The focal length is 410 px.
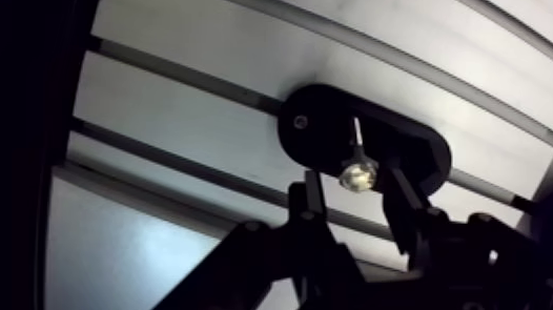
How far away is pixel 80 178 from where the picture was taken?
22.1cm

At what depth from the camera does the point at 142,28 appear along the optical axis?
201 mm

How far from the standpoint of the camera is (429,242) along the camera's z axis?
11.6cm

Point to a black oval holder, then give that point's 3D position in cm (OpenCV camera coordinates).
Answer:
[418, 151], at (7.9, -0.2, 21.5)

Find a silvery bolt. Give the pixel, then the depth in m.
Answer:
[357,172], 0.176 m

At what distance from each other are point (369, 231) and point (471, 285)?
15.6 centimetres

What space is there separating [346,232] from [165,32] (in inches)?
6.20

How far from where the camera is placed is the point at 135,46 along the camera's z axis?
20.4 cm

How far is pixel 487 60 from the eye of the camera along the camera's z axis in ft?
0.674

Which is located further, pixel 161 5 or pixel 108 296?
pixel 108 296

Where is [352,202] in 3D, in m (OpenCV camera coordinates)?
(0.045, 0.028, 0.235)

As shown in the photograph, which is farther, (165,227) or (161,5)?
(165,227)

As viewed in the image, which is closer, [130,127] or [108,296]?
[130,127]

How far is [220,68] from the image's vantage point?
0.209 meters

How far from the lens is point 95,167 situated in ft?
0.748

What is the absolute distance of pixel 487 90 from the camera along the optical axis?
21.2 cm

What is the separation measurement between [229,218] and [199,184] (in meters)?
0.028

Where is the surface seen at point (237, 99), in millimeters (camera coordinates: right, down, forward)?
(-22, -30, 220)

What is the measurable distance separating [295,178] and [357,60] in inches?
2.93
